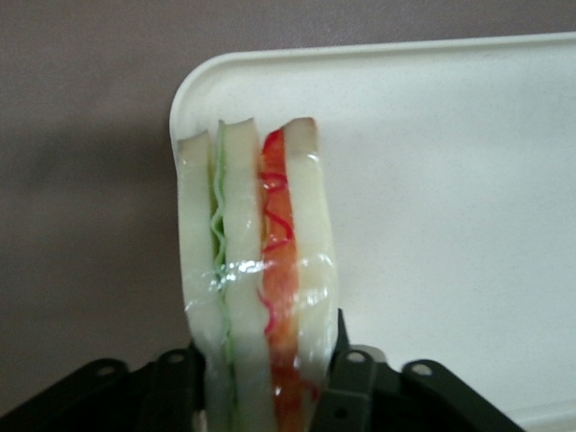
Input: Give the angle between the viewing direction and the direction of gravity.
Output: ~18°
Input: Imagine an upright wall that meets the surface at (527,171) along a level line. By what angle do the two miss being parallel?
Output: ~90°
